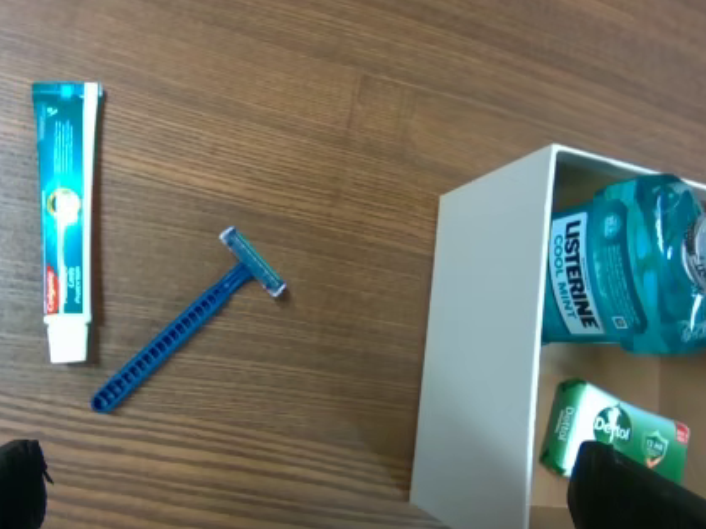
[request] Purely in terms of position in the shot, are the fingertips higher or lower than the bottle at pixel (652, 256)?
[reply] Lower.
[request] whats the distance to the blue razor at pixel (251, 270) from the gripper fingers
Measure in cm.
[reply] 20.0
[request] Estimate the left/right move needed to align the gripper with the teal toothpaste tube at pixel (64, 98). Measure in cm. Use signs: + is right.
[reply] -12.5
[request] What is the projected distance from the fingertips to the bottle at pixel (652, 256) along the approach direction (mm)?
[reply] 128
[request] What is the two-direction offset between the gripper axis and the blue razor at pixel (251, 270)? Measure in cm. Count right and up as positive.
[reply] -3.1, -5.3
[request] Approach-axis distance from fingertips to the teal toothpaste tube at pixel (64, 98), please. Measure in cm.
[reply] 21.8
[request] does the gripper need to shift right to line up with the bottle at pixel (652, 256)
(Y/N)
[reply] Y.
